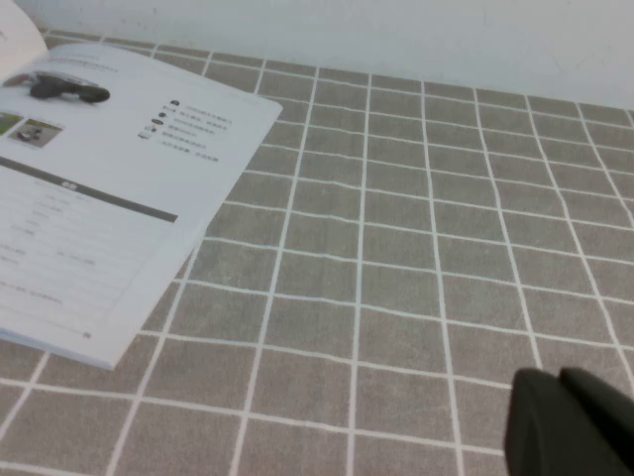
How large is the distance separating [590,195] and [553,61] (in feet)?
0.524

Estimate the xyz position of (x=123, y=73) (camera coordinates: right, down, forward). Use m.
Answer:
(-0.158, -0.146, 0.500)

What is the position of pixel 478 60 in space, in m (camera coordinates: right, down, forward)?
(0.156, -0.181, 0.576)

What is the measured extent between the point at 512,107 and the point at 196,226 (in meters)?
0.352

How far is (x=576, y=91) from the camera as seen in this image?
59.7cm

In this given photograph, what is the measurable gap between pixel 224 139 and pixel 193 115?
3.6cm

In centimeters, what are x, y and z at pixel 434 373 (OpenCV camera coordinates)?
(6.4, 6.5, 32.2)

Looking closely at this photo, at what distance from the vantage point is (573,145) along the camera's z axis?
21.57 inches

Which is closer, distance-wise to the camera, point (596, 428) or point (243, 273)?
point (596, 428)

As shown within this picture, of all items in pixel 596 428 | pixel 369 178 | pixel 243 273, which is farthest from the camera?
pixel 369 178

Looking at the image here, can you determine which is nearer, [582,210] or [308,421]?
[308,421]

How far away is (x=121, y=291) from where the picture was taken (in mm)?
323

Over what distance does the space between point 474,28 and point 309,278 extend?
0.328 meters

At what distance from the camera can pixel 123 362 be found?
294mm

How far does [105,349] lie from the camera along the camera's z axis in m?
0.296

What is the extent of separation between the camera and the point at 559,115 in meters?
0.582

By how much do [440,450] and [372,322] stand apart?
0.270 ft

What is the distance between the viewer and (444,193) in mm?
459

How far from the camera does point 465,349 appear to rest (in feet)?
1.114

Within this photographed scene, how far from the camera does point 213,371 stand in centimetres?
29.9

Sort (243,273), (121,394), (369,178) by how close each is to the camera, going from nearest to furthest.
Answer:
(121,394), (243,273), (369,178)

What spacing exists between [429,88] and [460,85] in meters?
0.033

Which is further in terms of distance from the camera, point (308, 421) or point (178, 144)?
point (178, 144)
